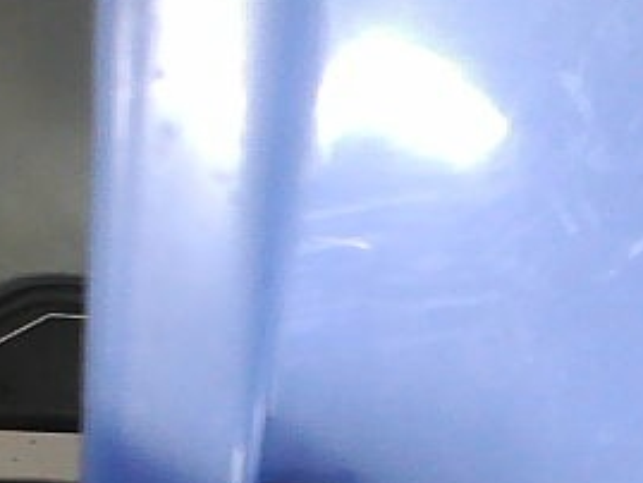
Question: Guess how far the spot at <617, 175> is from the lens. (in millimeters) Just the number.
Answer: 125

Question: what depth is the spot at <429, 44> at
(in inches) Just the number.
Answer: 4.7

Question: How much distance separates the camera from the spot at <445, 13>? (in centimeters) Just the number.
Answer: 12.1

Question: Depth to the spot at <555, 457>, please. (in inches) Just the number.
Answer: 5.2

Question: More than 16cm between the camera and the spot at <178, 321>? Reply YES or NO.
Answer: NO

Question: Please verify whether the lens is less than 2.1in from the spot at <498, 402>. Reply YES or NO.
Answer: NO

